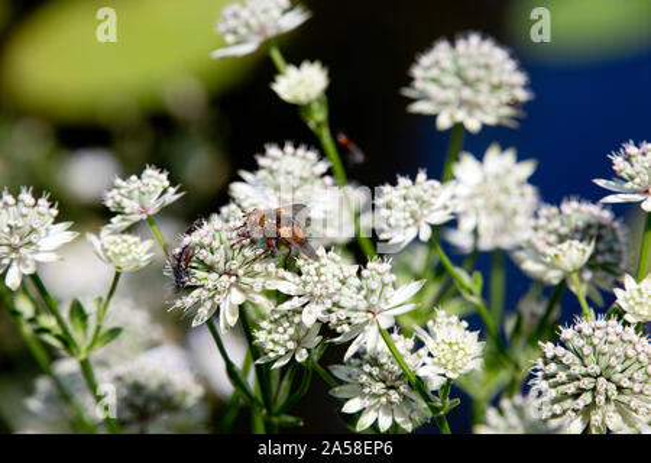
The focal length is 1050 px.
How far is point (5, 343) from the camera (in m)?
0.263
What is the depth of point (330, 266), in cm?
16.7
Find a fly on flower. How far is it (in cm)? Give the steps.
Position in the image: (278, 229)
Endpoints: (245, 220), (316, 252)
Span in pixels = sqrt((316 - 245)**2 + (252 - 220)**2) = 78 px
Real span ~ 1.3 cm
Depth = focal length * real span / span in pixels = 1050 * 1.3 / 78 = 17.5 cm
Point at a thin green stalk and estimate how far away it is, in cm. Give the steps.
Position in the image: (476, 304)
Endpoints: (436, 243), (517, 366)
Span in pixels = sqrt((517 - 436)**2 + (366 - 243)**2) = 147 px
Real span ~ 2.6 cm
Depth = focal length * real span / span in pixels = 1050 * 2.6 / 147 = 18.6 cm
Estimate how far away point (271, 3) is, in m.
0.216
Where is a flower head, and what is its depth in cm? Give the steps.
Position in the image: (226, 274)
Endpoints: (183, 239), (269, 307)
Span in pixels = sqrt((269 - 183)**2 + (307 - 239)**2) = 110 px
Real span ~ 1.8 cm
Depth = focal length * real span / span in pixels = 1050 * 1.8 / 110 = 17.2 cm
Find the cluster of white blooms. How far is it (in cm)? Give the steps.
Position in the image: (467, 84)
Endpoints: (413, 78), (528, 90)
Span in pixels = sqrt((528 - 413)**2 + (90 - 78)**2) = 116 px
Real span ~ 2.3 cm
Depth = focal length * real span / span in pixels = 1050 * 2.3 / 116 = 20.8 cm
